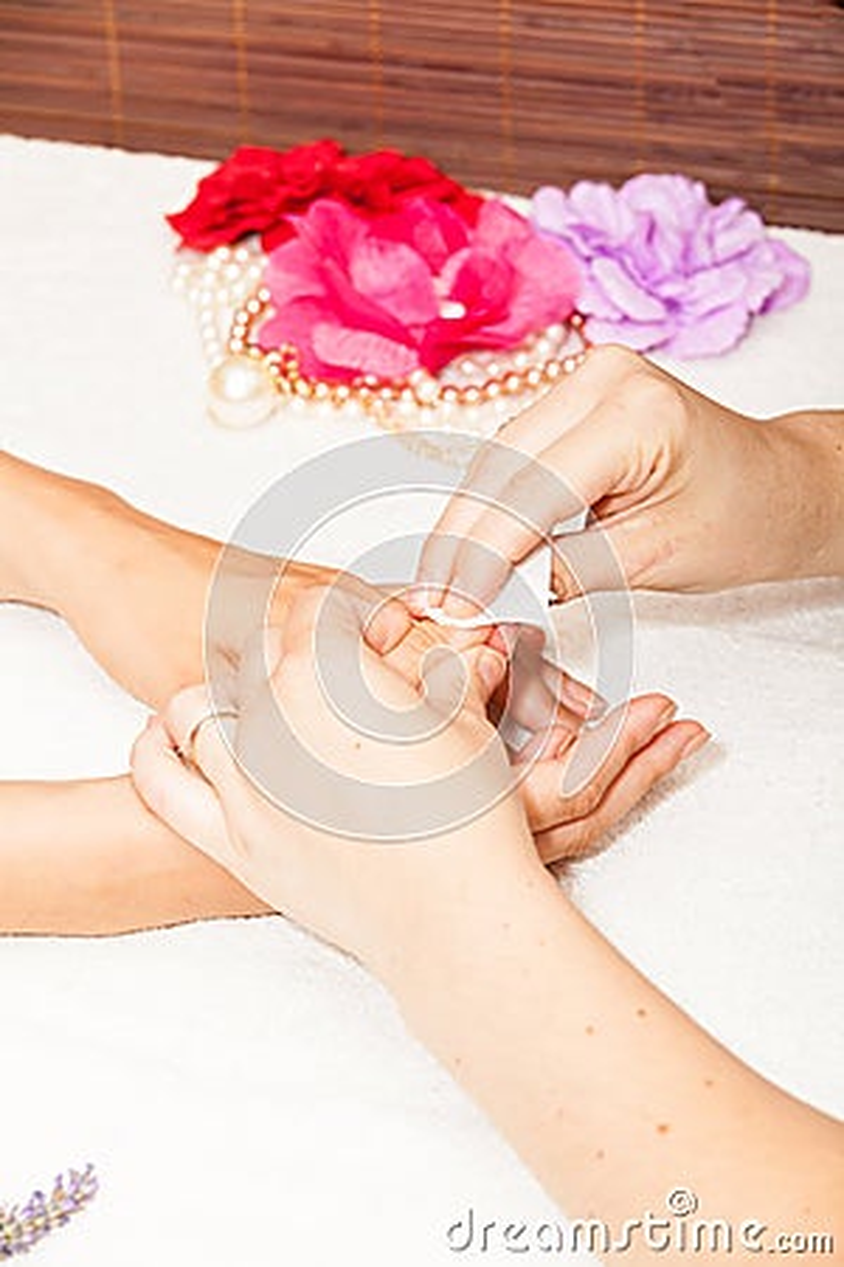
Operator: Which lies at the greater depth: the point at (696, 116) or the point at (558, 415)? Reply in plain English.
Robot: I think the point at (696, 116).
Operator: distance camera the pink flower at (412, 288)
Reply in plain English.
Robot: Somewhere near 1.42 m.
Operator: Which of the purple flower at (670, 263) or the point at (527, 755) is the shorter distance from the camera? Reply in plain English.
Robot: the point at (527, 755)
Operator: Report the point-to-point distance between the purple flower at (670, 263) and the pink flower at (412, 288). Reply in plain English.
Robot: About 0.10 m.
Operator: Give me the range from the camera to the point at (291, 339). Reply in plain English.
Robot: Roughly 1.42 m from the viewpoint.
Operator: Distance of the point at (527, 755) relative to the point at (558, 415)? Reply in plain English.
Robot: Roughly 0.10 m in a straight line.
